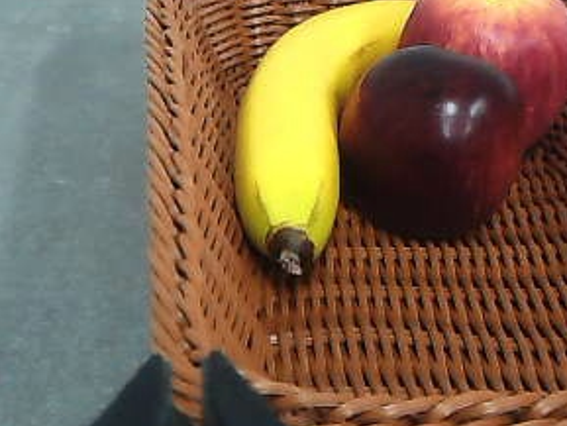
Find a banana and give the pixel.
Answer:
[301, 128]

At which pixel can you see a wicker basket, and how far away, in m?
[467,411], 0.199 m

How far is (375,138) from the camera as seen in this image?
1.022 feet

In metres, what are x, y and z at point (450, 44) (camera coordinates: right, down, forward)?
(0.063, -0.064, 0.342)

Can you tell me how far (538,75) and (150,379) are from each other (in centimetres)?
26.6

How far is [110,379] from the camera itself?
0.279 m

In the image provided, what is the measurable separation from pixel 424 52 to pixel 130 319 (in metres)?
0.139

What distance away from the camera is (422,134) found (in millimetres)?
302

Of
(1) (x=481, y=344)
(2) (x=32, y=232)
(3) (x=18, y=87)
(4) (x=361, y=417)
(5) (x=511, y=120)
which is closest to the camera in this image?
(4) (x=361, y=417)

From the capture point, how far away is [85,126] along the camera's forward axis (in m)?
0.405

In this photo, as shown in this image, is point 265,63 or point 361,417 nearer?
point 361,417

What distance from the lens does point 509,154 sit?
31.2 cm

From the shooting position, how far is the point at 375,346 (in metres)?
0.288

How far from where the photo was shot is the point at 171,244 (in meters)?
0.238

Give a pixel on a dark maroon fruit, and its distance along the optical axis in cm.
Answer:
[432, 136], 30.1 cm

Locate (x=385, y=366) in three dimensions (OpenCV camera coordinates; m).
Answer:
(0.031, 0.046, 0.278)

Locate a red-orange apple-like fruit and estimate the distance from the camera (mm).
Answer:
(507,34), 339 mm

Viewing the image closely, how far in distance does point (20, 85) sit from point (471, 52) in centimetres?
22.3

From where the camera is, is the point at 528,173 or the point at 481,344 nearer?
the point at 481,344

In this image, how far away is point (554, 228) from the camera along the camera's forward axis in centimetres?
34.2

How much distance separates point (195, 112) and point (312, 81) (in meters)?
0.054
